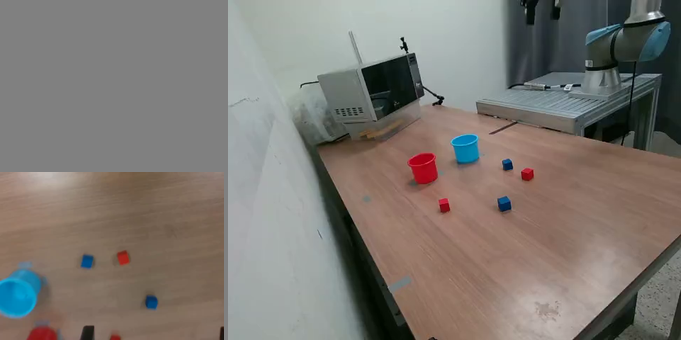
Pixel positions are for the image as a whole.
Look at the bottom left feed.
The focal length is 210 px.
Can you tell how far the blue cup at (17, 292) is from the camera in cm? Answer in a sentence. I'd estimate 56.9cm.
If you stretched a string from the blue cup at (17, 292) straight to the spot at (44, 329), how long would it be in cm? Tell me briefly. Best guess: 12.9cm.
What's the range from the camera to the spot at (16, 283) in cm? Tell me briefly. Close to 56.2cm.
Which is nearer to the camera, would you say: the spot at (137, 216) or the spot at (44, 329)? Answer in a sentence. The spot at (137, 216) is the nearer one.
